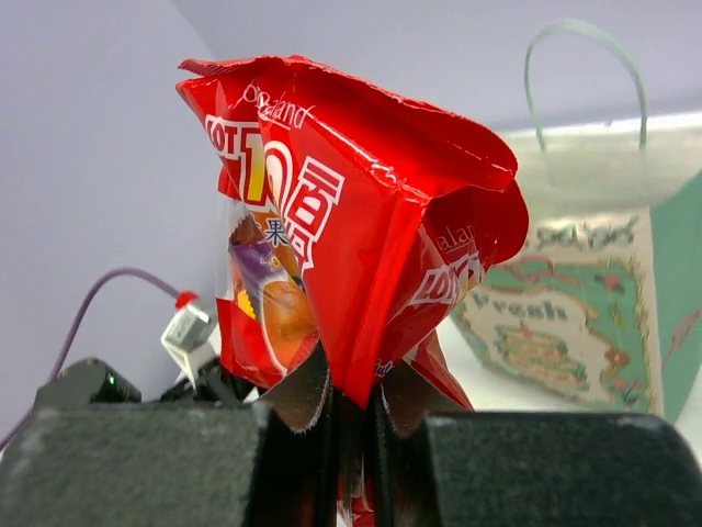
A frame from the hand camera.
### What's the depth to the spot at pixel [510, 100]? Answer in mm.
approx. 729 mm

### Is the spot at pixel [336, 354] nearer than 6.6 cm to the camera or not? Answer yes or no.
no

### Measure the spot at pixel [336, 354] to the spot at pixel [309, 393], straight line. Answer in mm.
approx. 11 mm

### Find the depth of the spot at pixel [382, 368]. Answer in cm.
approx. 9.5 cm

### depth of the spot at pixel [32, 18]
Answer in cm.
approx. 64.9 cm

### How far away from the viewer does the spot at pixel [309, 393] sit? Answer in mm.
approx. 86 mm

